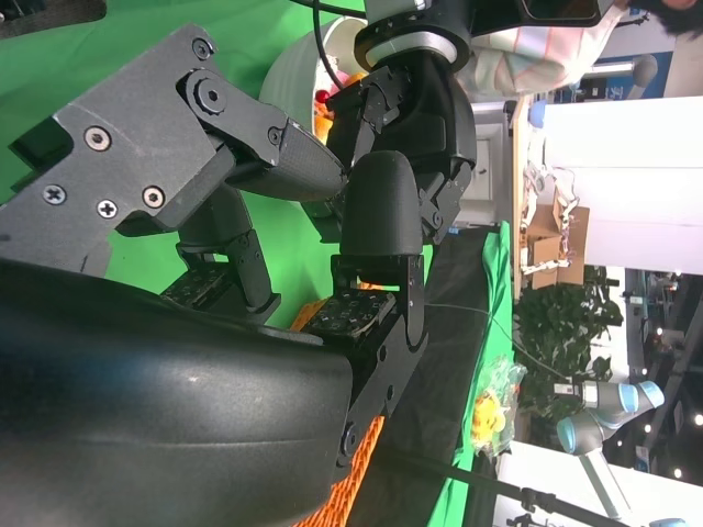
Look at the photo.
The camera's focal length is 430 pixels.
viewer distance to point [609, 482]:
1.46 meters
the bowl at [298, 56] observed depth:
0.37 meters
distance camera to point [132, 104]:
0.09 meters
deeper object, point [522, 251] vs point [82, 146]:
point [522, 251]
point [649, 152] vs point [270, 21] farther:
point [649, 152]
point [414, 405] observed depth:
1.04 meters
